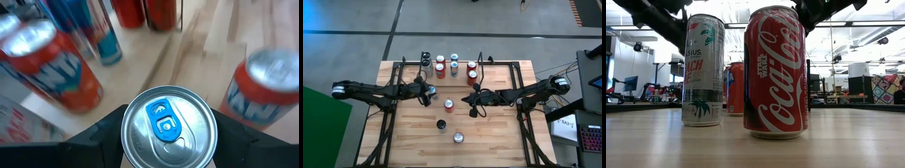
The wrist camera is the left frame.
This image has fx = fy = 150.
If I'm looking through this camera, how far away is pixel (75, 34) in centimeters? The camera is separated from pixel (75, 34) by 26.8cm.
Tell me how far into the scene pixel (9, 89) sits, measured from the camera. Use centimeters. Pixel (9, 89) lies at roughly 159.1cm from the camera.
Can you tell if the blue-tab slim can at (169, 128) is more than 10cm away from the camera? no
